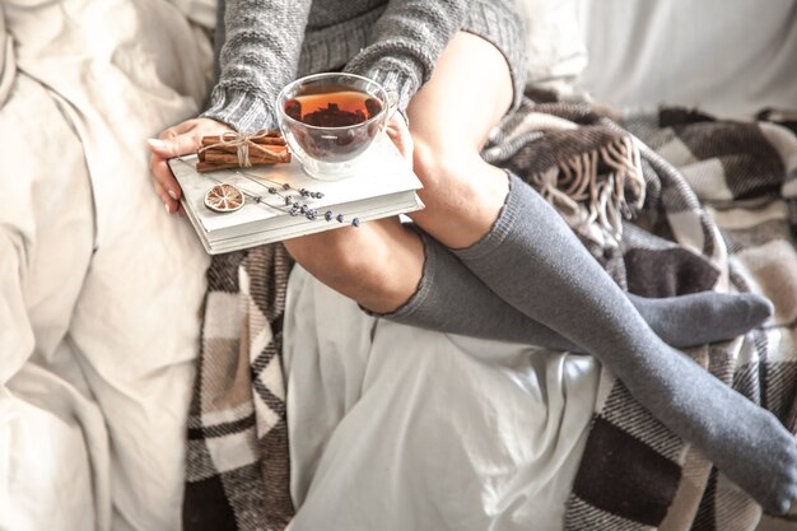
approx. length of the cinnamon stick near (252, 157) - 82 mm
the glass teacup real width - 101 mm
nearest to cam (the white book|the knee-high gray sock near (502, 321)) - The white book
